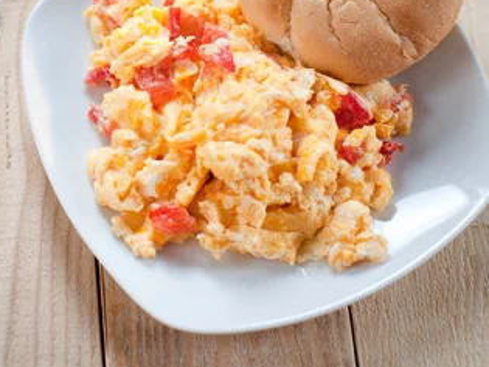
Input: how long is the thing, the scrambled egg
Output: 13.6 cm
